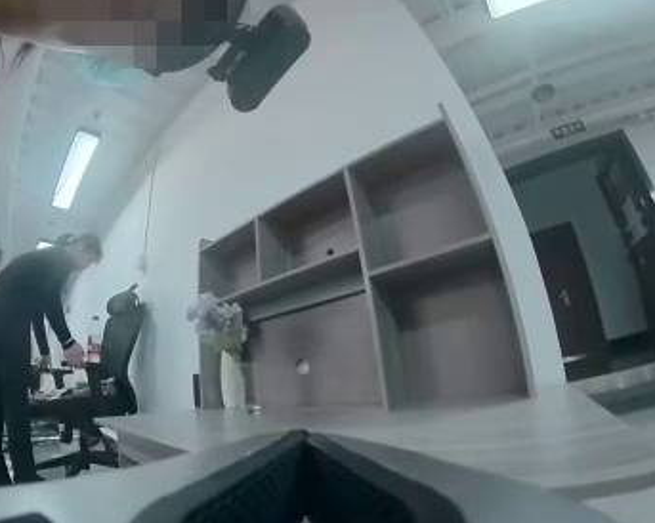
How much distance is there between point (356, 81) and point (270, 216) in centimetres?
58.9

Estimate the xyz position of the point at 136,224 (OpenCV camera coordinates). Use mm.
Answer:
(-1481, -318, 2018)

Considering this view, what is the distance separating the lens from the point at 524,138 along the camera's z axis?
265.9cm

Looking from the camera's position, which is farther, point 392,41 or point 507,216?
point 392,41

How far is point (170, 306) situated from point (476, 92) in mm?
2734

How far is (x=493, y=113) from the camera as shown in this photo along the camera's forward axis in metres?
2.365

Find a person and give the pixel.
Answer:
(10, 321)

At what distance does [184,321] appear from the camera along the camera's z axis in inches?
50.40

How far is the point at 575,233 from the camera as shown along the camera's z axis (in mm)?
3967

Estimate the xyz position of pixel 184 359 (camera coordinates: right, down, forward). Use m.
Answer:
(-0.675, 0.452, 1.219)

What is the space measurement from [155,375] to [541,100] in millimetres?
3292

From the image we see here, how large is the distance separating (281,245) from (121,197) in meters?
2.607

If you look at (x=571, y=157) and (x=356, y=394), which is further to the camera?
(x=571, y=157)

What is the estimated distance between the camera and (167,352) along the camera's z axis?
133.5 cm

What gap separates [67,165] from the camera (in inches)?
71.16

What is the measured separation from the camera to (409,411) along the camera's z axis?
468 millimetres

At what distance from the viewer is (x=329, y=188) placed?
2.483ft

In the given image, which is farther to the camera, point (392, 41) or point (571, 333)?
point (571, 333)
